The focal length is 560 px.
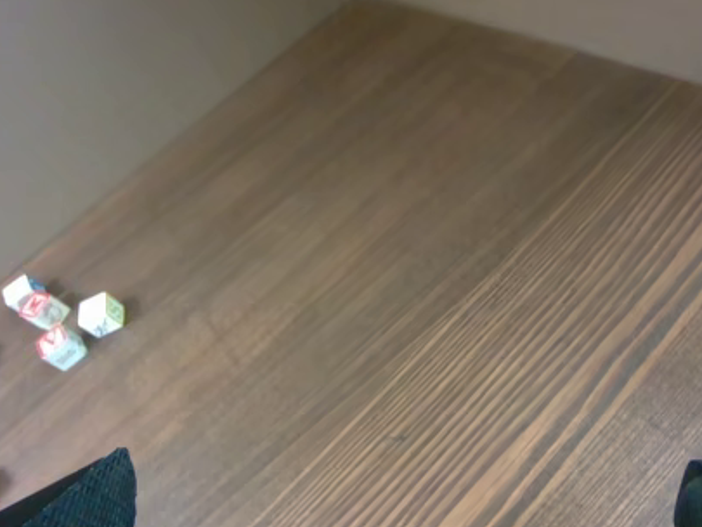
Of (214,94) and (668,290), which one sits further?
(214,94)

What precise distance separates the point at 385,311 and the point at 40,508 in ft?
1.387

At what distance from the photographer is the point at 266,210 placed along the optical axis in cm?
63.3

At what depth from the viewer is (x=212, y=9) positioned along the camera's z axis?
2.416 ft

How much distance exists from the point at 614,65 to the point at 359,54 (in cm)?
32.6

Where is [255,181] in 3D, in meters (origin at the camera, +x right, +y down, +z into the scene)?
(-0.109, -0.095, 0.671)

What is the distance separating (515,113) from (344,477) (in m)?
0.399

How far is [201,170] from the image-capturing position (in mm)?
723

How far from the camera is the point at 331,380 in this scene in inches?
18.58

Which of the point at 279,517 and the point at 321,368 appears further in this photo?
the point at 321,368

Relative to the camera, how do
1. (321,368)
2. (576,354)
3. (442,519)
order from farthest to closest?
1. (321,368)
2. (576,354)
3. (442,519)

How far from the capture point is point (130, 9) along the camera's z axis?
0.683 metres

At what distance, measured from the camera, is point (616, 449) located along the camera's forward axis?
14.05 inches

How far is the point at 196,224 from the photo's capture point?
2.172ft

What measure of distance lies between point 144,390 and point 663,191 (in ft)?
1.643

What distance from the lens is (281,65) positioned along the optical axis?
803mm

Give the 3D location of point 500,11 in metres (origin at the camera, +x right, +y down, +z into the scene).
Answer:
(0.180, -0.302, 0.668)

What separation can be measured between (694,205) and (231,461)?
0.435 m

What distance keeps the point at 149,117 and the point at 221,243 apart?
238 mm

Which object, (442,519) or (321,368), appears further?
(321,368)

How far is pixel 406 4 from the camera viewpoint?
2.583 ft

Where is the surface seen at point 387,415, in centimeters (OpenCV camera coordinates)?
(2.9, 11.8, 43.3)

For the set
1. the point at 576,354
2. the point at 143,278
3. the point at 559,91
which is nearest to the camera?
the point at 576,354
